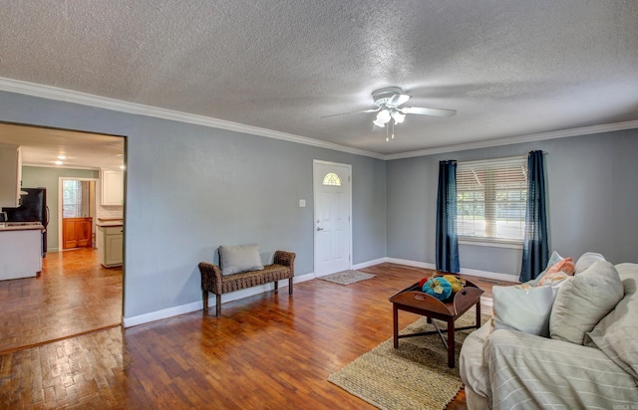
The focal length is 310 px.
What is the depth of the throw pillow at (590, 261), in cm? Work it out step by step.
Edge pixels: (574, 272), (605, 258)
Real size ≈ 25.7 cm
Size in pixels = √((605 - 574)² + (272 - 258)²) = 34 px
Distance from the camera = focal length · real size / size in pixels = 310 · 25.7 / 34 = 234.3 cm
